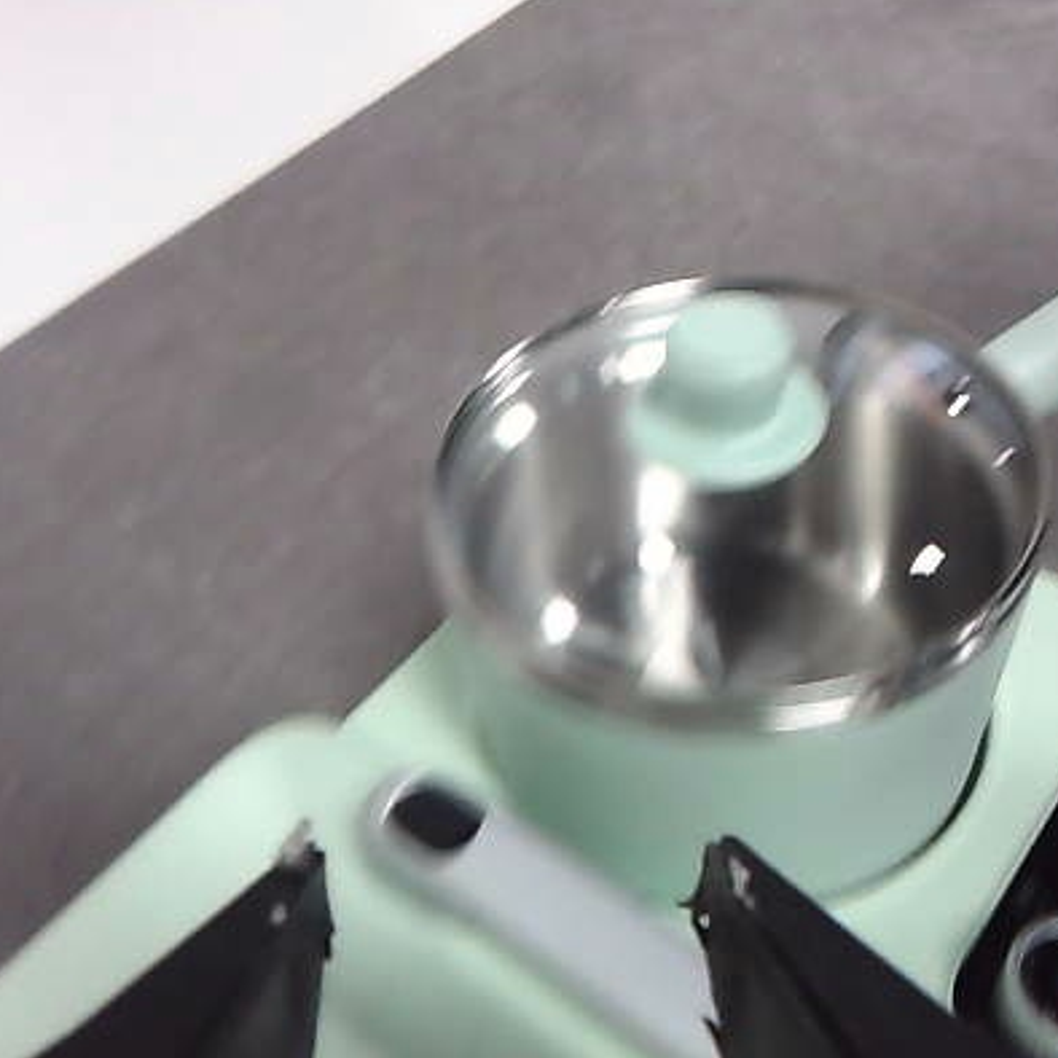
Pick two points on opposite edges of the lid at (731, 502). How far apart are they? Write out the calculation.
True size ≈ 15.4 cm
Edge pixels: (436, 484), (1042, 522)
Apparent size = sqrt((1042 - 436)^2 + (522 - 484)^2) = 607 px
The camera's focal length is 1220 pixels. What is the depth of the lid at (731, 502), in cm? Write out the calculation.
Distance from the camera = focal length * true size / apparent size = 1220 * 15.4 / 607 = 31.0 cm
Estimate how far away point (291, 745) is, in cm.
35.3
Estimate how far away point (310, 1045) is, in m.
0.115
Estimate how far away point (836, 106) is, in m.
0.724
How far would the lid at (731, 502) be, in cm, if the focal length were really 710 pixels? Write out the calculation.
Distance from the camera = focal length * true size / apparent size = 710 * 15.4 / 607 = 18.0 cm
